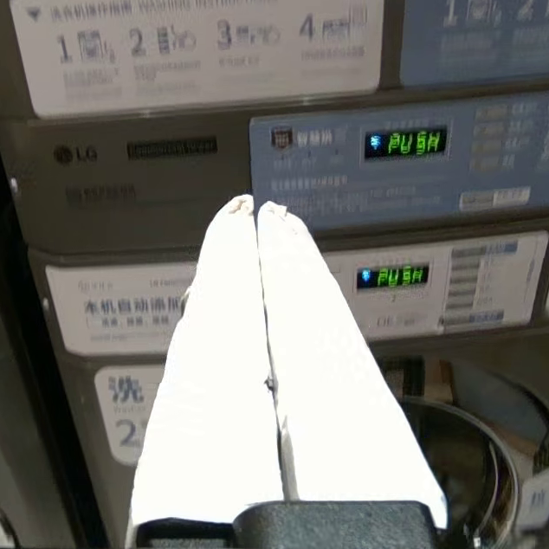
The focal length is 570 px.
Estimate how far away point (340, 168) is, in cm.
49.4
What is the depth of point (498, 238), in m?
0.53
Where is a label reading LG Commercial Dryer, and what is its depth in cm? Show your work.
Pixel: (247, 35)
Endpoints: (22, 56), (381, 24)
Apparent size = sqrt((381 - 22)^2 + (56 - 24)^2) = 360 px
True size: about 28.4 cm
Distance = focal length * true size / apparent size = 570 * 28.4 / 360 = 45.0 cm
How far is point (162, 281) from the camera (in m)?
0.55
